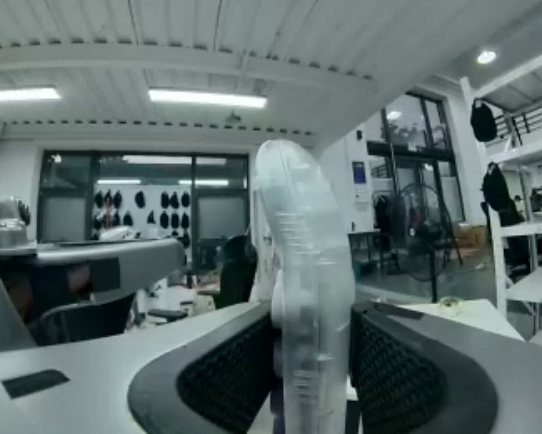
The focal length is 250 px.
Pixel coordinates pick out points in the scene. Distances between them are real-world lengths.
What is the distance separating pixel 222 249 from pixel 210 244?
9.047 feet

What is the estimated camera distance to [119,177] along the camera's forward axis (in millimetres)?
3828

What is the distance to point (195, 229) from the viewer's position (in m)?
4.077

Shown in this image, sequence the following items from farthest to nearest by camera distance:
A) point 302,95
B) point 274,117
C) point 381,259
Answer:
point 381,259
point 274,117
point 302,95

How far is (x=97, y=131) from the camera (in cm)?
347.0

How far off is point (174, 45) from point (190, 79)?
1.895ft

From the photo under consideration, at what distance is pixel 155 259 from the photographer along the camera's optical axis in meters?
0.177

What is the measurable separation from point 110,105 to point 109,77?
2.250 feet

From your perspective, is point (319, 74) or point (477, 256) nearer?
point (319, 74)

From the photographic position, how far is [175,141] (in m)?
3.823

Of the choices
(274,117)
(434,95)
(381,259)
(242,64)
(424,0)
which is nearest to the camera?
(424,0)

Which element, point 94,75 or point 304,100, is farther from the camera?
point 304,100

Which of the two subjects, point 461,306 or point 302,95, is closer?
point 461,306

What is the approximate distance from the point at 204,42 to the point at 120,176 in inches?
107.43

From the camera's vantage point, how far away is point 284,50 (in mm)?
2131

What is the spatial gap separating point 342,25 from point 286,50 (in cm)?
61.3

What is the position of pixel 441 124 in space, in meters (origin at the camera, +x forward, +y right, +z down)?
(5.798, 4.793, -2.557)

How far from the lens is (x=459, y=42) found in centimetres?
148.0

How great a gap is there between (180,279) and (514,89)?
4.570 metres

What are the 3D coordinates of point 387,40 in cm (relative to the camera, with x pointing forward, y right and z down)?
(188.2, 108.2, -168.4)

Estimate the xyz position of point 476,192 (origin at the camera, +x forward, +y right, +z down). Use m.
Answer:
(5.475, 5.545, -0.509)

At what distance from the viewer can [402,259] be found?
433.7 centimetres

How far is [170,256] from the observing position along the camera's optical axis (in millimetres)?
189
